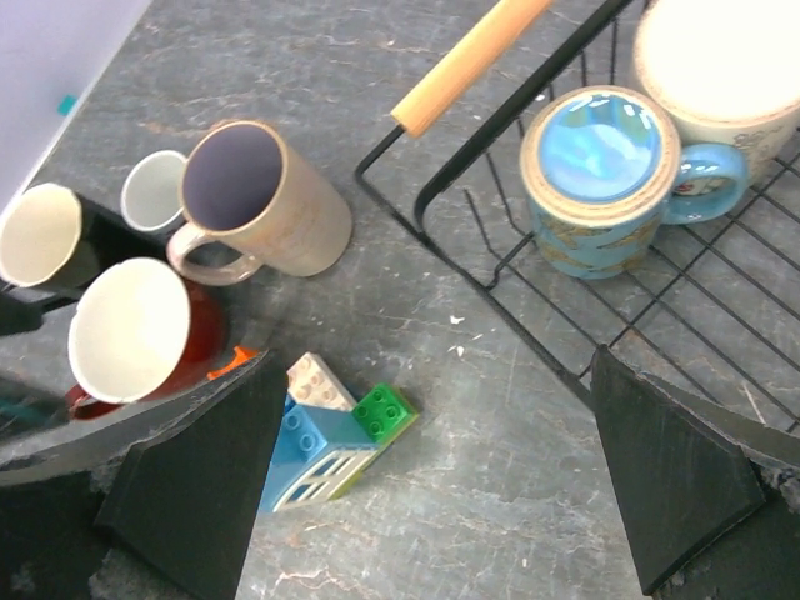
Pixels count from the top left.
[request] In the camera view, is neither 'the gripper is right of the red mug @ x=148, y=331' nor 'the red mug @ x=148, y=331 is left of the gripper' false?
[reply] yes
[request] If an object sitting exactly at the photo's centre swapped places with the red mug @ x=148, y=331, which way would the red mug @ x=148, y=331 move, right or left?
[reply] right
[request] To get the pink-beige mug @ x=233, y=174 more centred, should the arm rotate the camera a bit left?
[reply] yes
